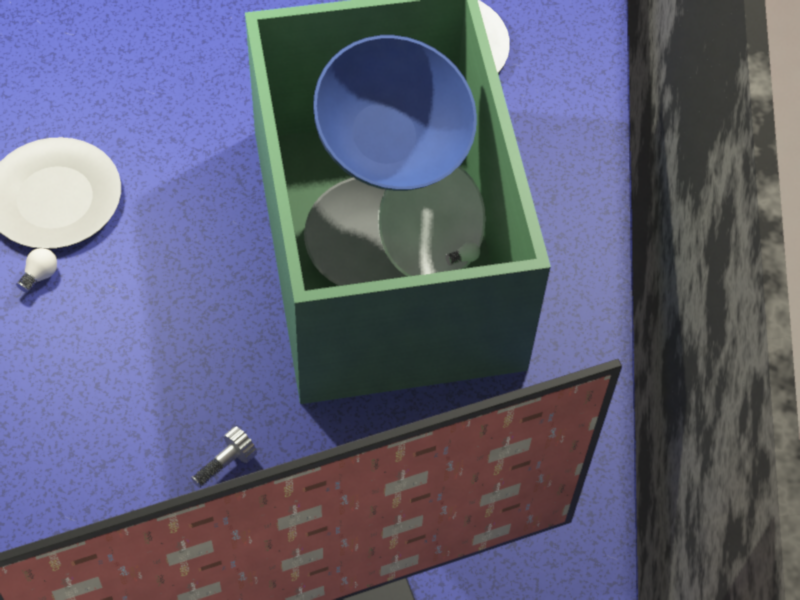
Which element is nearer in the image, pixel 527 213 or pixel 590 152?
pixel 527 213

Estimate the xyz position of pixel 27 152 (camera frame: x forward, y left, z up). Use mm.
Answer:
(1848, 449, 178)

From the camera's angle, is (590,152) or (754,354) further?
(590,152)

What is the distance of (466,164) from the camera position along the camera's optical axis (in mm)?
1872

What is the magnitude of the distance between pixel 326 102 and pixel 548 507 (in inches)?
20.66

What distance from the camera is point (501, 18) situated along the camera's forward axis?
199.8 cm

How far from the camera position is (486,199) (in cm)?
177.4

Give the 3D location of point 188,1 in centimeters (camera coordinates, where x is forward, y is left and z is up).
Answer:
(199.6, 27.5, 38.9)

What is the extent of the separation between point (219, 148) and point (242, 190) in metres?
0.069

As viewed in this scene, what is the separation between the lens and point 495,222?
1739mm

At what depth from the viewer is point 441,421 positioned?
117.9 cm

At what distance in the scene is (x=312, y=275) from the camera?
1.783 m

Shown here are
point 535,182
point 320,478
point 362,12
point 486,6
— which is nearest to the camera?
point 320,478

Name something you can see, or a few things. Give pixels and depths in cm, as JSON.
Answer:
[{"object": "bowl", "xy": [431, 223], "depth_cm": 175.8}]

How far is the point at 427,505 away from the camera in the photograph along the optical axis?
131.0 cm

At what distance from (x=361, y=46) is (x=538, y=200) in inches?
12.57

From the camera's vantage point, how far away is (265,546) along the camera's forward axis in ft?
4.132

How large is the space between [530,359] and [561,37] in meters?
0.495
